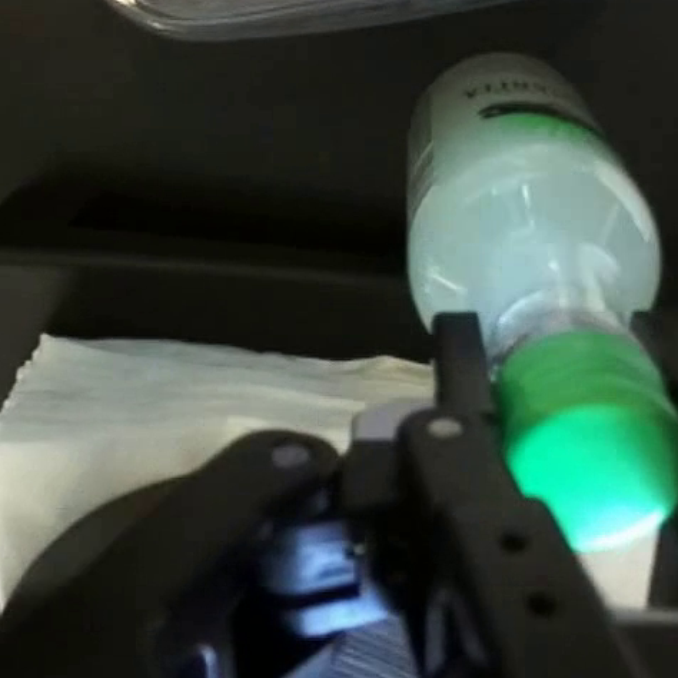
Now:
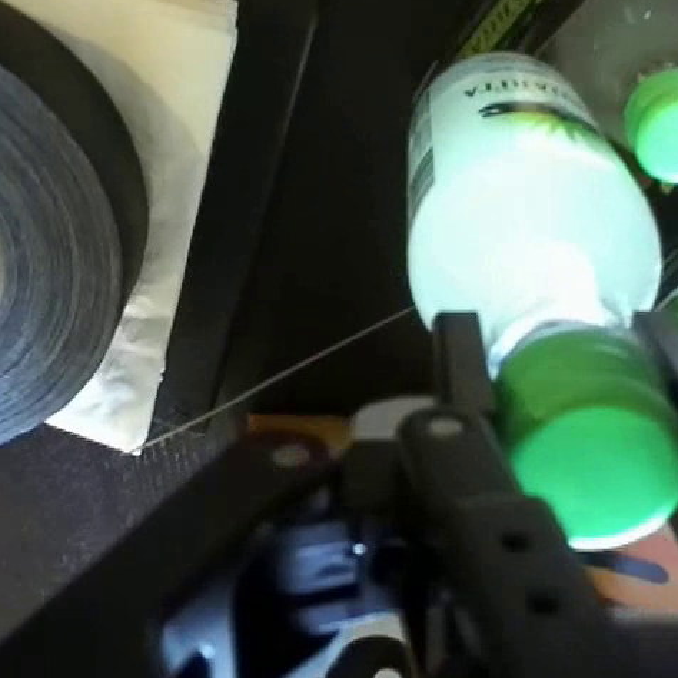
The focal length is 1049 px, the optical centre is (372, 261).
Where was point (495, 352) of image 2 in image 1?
moved
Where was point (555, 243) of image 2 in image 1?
moved
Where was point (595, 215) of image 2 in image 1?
moved
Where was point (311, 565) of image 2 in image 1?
on the gripper
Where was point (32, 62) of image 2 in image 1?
hidden
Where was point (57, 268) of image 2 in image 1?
out of view
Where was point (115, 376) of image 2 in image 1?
out of view
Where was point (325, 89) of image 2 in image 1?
out of view
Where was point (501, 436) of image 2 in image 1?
on the gripper
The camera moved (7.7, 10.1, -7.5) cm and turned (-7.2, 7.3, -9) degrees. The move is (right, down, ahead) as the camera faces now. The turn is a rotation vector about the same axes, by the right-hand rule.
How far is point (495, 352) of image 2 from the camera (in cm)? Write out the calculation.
In image 1: it moved, so can't triangulate
Depth by eye ≈ 16.8 cm
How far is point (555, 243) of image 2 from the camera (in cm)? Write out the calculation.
In image 1: it moved, so can't triangulate
Depth by eye ≈ 18.7 cm
